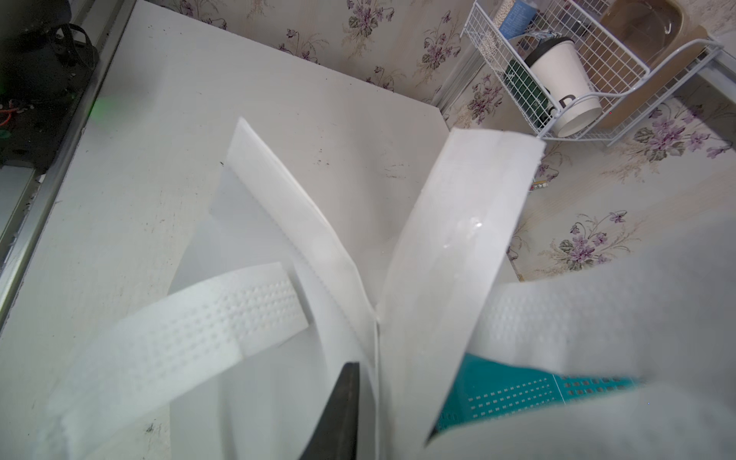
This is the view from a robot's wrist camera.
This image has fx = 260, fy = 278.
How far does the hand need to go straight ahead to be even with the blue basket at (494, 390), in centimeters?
18.2

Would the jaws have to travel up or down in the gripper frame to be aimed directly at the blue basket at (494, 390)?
down

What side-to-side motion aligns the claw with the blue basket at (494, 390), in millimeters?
right 182

